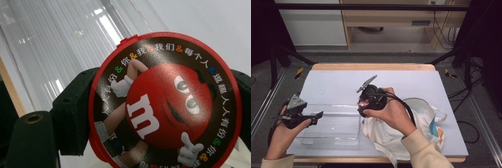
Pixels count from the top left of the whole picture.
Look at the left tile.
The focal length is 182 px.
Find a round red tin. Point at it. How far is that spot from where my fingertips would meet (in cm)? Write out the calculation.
Where the fingertips would meet: at (158, 78), depth: about 11.2 cm
Round red tin: at (164, 101), depth: about 7.3 cm
Ahead = object depth - fingertip depth = 7.3 - 11.2 = -3.9 cm
Right of the fingertips: about 0.0 cm
Down from the fingertips: about 0.7 cm
Straight-line distance = sqrt(ahead^2 + right^2 + down^2) = sqrt((-3.9)^2 + 0.0^2 + 0.7^2) = 4.0 cm
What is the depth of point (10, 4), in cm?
30.2
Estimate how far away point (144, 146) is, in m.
0.073
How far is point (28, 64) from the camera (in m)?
0.272
